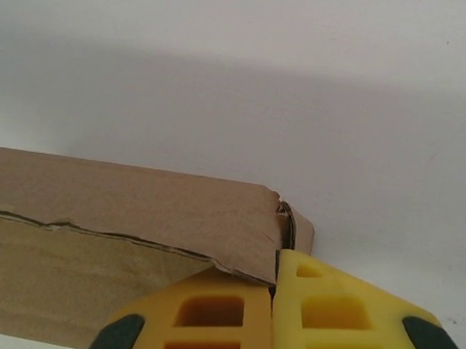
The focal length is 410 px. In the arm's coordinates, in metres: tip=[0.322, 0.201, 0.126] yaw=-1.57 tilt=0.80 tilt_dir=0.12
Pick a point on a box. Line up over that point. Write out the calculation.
Box: at (96, 218)
Where the gripper would land: (306, 272)
Gap right in the picture ≈ -0.042 m
Gap up in the picture ≈ 0.014 m
Picture right, in the arm's axes = (cos(yaw), sin(yaw)) = (cos(-1.57), sin(-1.57)) = (0.001, -1.000)
Picture up, in the arm's axes = (-sin(yaw), cos(yaw)) = (1.000, 0.001)
Move = gap right × picture right + gap up × picture up = -0.042 × (0.001, -1.000) + 0.014 × (1.000, 0.001) = (0.014, 0.042) m
Target = tip + move = (0.322, 0.201) + (0.014, 0.042) = (0.336, 0.243) m
Length of the move = √(0.014² + 0.042²) = 0.044 m
Lined up already (within 0.02 m)? 0.044 ≥ 0.02, so no
